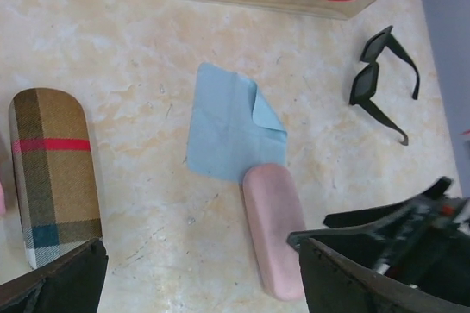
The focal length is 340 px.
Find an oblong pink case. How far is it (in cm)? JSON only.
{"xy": [272, 203], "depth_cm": 38.1}
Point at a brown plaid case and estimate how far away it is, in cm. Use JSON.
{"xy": [50, 139], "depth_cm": 26.9}
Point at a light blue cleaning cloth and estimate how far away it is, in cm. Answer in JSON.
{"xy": [237, 134], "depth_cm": 40.7}
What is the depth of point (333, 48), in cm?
51.3
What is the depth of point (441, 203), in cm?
23.4
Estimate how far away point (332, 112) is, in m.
0.494
